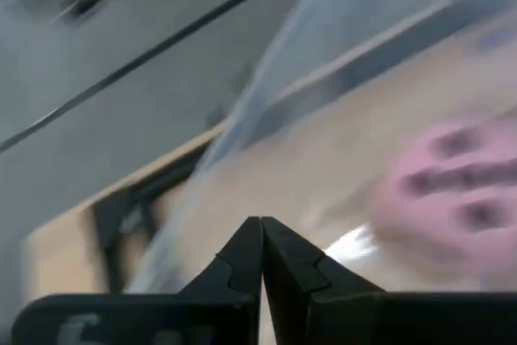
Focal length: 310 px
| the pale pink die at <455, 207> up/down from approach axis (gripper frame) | down: 24 mm |
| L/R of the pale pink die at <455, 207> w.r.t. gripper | right |
